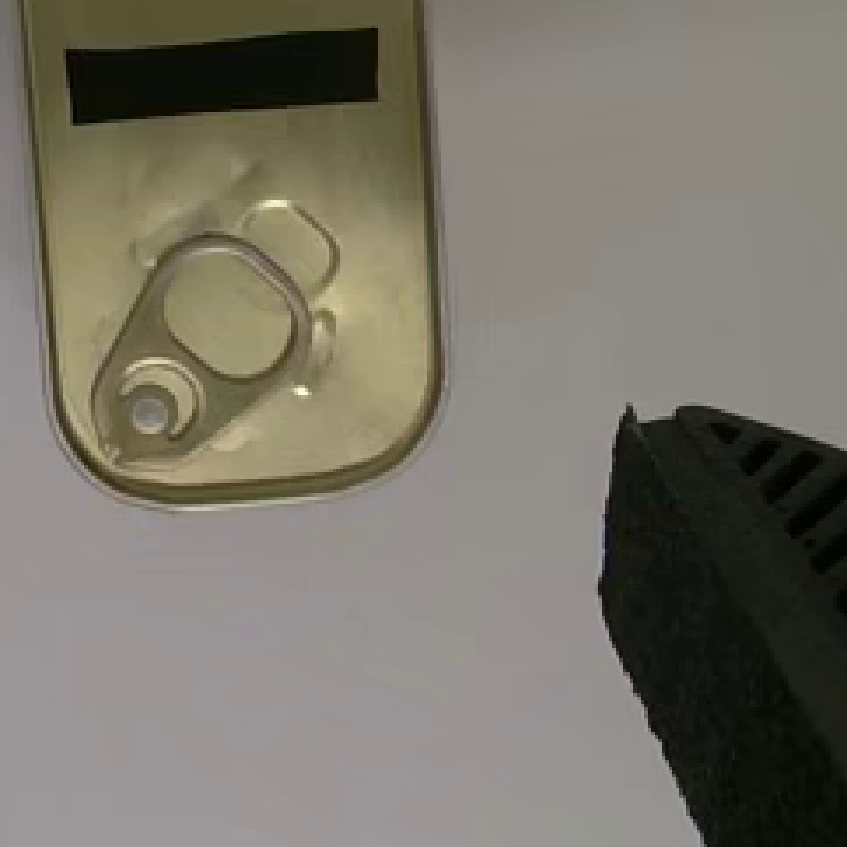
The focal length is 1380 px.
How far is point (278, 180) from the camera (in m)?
0.192
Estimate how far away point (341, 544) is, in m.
0.244
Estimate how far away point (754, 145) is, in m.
0.247
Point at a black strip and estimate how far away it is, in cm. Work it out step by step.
Pixel: (327, 68)
Edge pixels: (72, 87), (376, 64)
Apparent size = √((376 - 72)² + (87 - 64)²) = 305 px
Physical size ≈ 4.2 cm
Distance from the camera = focal length × physical size / apparent size = 1380 × 4.2 / 305 = 19.0 cm
